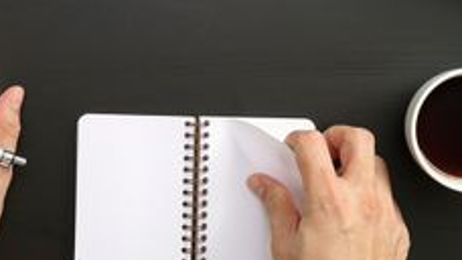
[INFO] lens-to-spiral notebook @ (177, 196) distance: 69.6 centimeters
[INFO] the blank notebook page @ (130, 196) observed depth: 69.7 centimeters
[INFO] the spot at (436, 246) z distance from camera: 69.6 centimeters
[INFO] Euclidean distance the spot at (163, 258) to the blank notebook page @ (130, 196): 4.8 centimeters
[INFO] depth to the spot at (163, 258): 69.5 centimeters
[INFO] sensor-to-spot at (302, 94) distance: 69.5 centimeters
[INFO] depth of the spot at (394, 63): 69.3 centimeters
